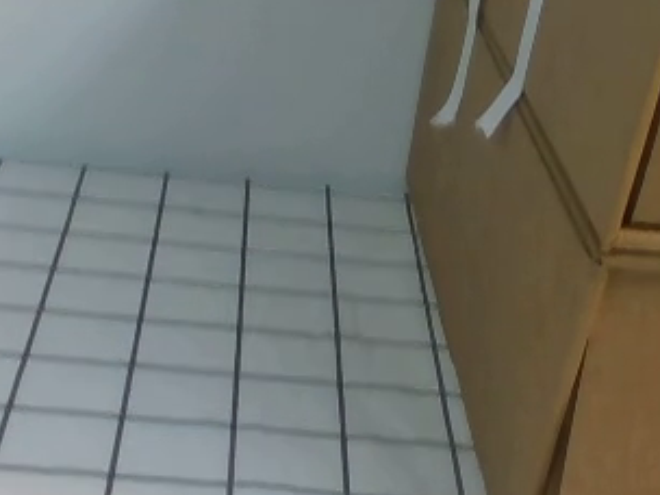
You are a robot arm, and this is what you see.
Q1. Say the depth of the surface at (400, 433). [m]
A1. 0.577 m

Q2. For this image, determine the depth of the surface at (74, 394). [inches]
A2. 22.5 in

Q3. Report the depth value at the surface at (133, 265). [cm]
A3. 67.5 cm

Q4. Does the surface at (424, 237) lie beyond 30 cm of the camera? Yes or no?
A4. Yes

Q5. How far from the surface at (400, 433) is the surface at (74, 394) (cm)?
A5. 14.2 cm

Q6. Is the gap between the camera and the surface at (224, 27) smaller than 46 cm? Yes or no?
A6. No

